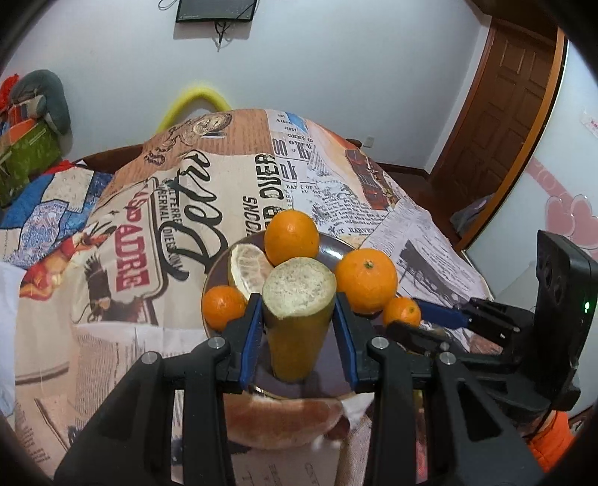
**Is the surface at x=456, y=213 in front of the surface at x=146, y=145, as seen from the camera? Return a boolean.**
False

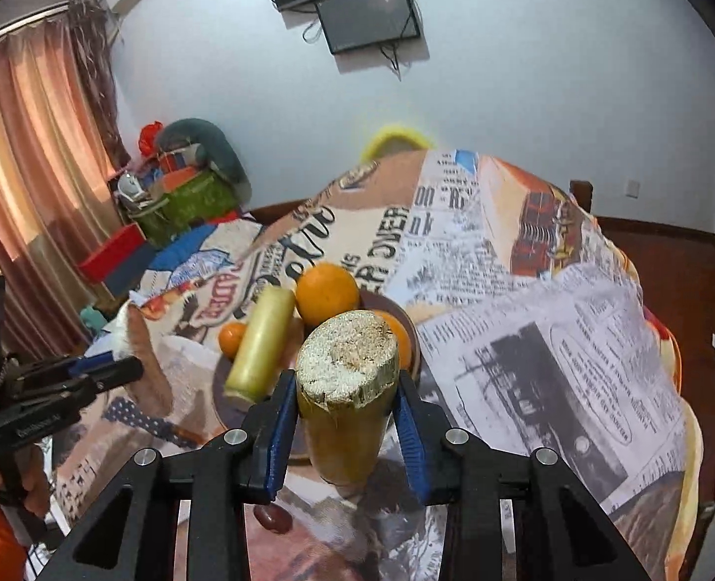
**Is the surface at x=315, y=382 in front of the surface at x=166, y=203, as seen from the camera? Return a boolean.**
True

